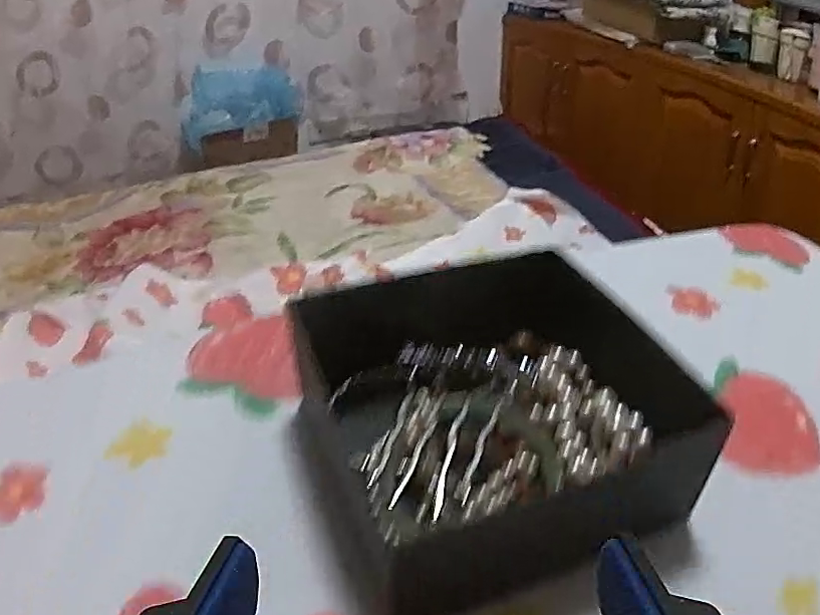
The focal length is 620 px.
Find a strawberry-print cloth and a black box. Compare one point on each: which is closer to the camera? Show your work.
Strawberry-print cloth: pixel (50, 509), depth: about 22.9 cm
Black box: pixel (532, 539), depth: about 18.6 cm
Comparison: 18.6 < 22.9
Answer: black box
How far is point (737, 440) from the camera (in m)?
0.267
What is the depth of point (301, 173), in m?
1.233
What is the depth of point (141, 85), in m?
1.646
